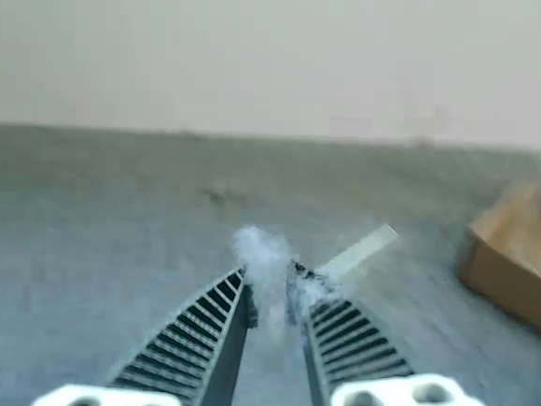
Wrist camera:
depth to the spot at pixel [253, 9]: 15.3 inches
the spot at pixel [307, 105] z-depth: 17.7 inches
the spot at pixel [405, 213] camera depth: 14.9 inches
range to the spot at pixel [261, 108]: 17.6 inches
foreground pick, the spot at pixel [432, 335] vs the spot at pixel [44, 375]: the spot at pixel [44, 375]
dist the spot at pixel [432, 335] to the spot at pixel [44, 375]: 8.9 inches
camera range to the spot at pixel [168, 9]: 14.9 inches
